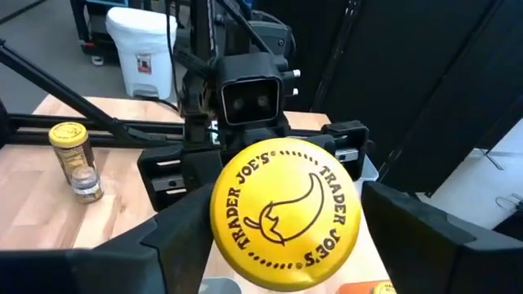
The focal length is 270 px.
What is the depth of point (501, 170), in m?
2.434
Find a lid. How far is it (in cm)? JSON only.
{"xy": [286, 207], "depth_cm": 8.1}
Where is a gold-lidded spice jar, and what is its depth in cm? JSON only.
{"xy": [68, 133], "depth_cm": 40.8}
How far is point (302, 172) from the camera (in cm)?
8.6
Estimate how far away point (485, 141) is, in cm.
245.4
